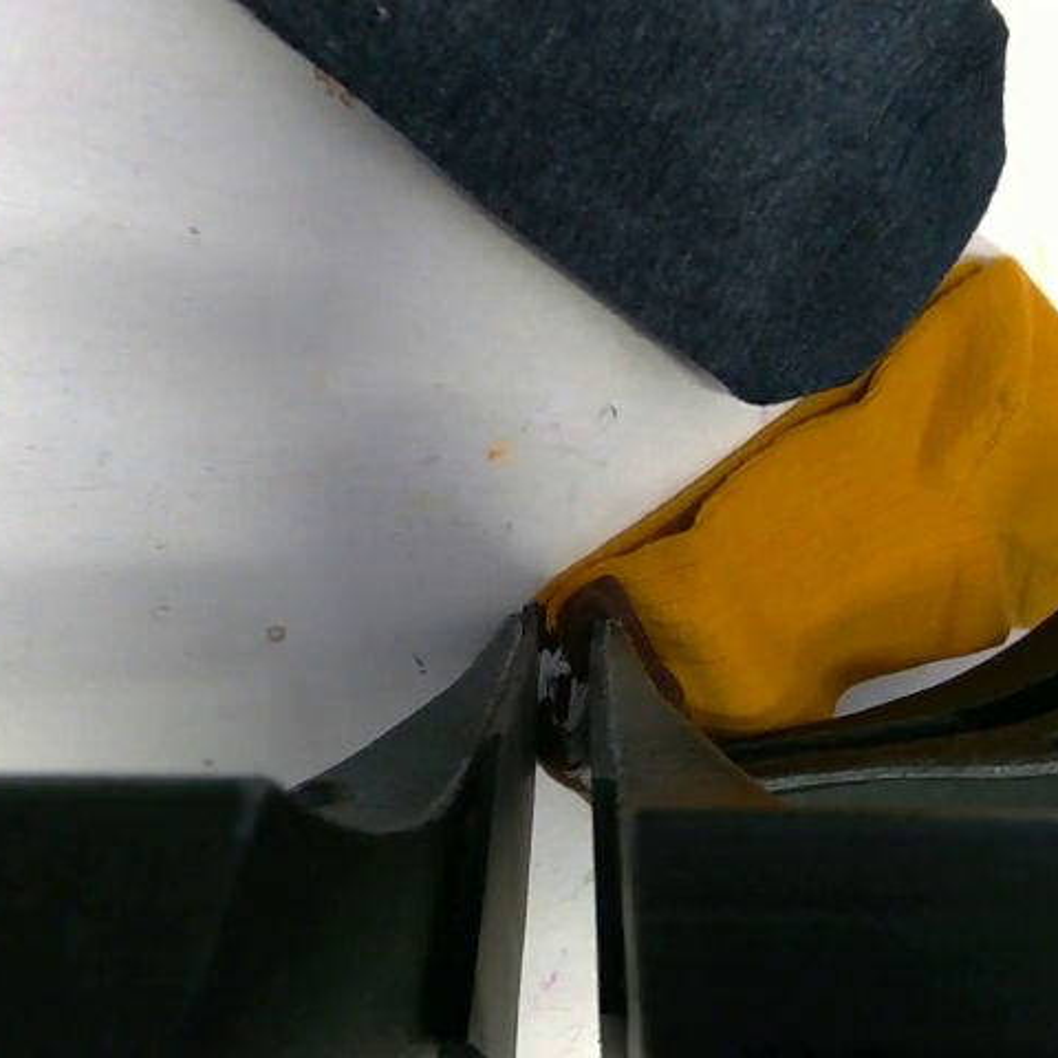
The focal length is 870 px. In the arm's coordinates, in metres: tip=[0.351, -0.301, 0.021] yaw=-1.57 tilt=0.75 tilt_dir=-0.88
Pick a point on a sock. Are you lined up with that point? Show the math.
Sock: at (937, 501)
Spot straight below the gripper: (541, 615)
Gap right in the image ≈ 0.100 m
Gap up in the image ≈ 0.003 m
Image right, in the arm's axes = (cos(yaw), sin(yaw)) = (cos(-1.57), sin(-1.57)) = (0.001, -1.000)
Image up, in the arm's axes = (-sin(yaw), cos(yaw)) = (1.000, 0.001)
Move = gap right · image right + gap up · image up = 0.100 · (0.001, -1.000) + 0.003 · (1.000, 0.001) = (0.003, -0.100) m
Target = tip + move = (0.351, -0.301) + (0.003, -0.100) = (0.354, -0.401) m
Length of the move = √(0.003² + (-0.100)²) = 0.100 m
Lined up (within 0.02 m)? 0.100 ≥ 0.02, so no
